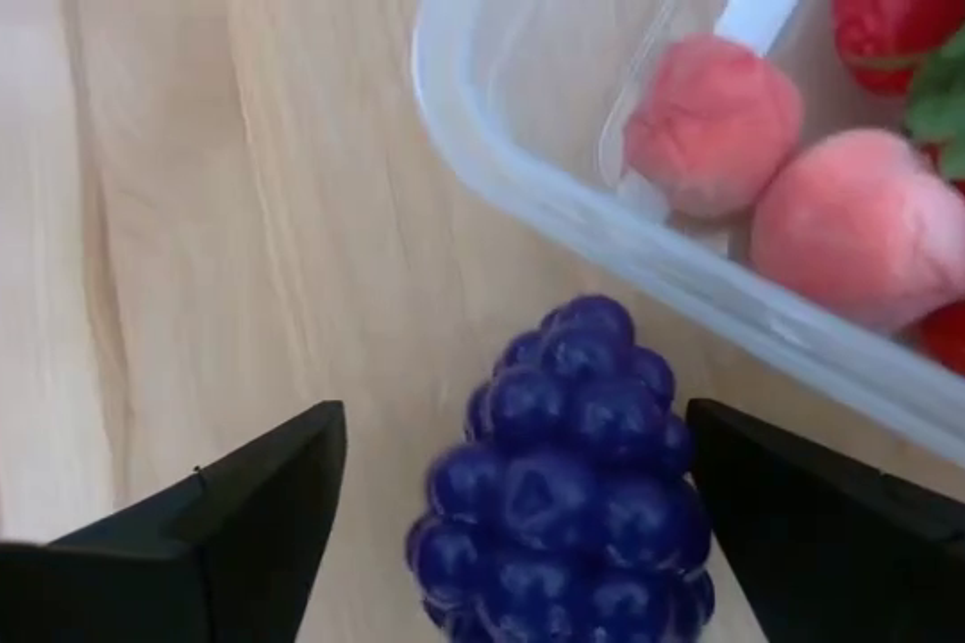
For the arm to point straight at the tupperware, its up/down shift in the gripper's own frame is 6.4 cm up.
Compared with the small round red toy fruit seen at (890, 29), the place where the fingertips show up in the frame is lower.
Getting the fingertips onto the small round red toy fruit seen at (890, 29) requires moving 5.9 cm to the right, 6.8 cm up and 0.8 cm forward.
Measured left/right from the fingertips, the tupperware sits 0.7 cm to the right.
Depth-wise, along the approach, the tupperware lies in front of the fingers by 4.8 cm.
